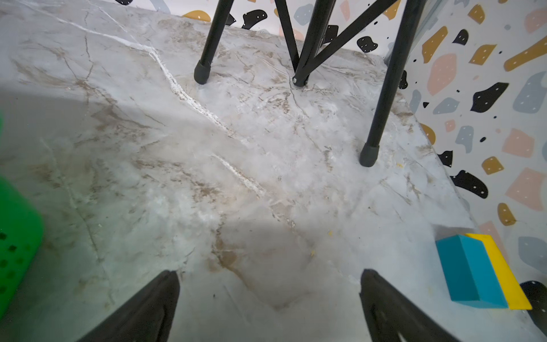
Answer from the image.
Input: left/right distance from the fingertips to the small blue-and-yellow block at pixel <470, 274>
Output: 0.167m to the right or so.
Input: In the direction the gripper is pointing, how far off is the small blue-and-yellow block at pixel <470, 274>?
Output: The small blue-and-yellow block at pixel <470, 274> is 0.045m ahead.
